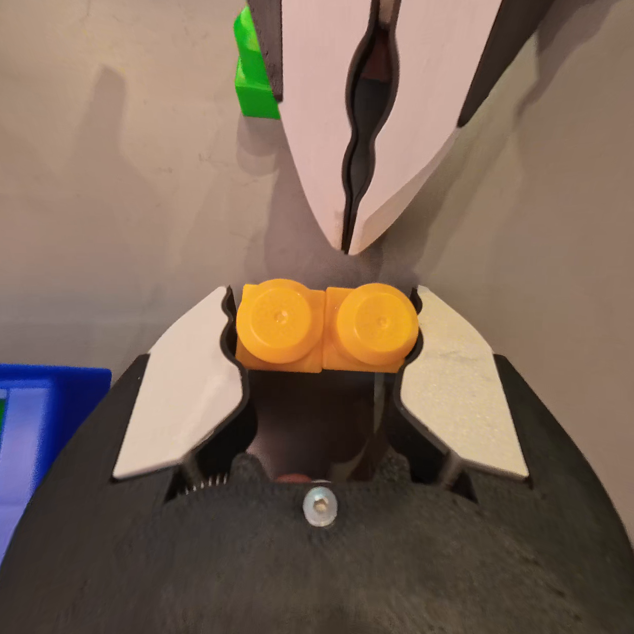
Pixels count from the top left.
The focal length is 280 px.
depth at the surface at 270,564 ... 44mm
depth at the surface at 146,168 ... 156mm
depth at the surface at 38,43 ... 165mm
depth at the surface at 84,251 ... 149mm
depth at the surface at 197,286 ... 148mm
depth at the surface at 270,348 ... 84mm
